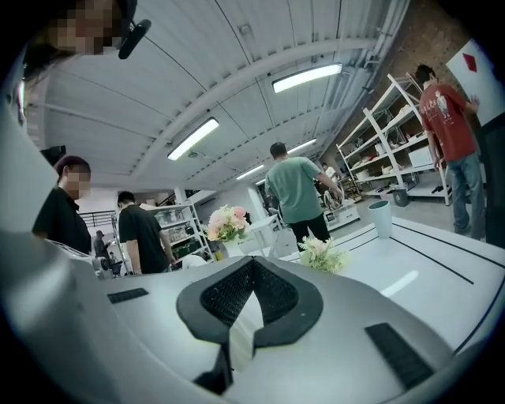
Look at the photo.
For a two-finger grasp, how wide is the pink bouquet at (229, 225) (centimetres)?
Probably around 13.1 centimetres.
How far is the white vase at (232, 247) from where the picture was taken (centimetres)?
43.3 centimetres from the camera.
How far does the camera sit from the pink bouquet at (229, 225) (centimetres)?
Roughly 38.9 centimetres from the viewpoint.
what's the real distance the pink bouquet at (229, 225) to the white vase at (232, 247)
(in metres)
I get 0.107 metres.
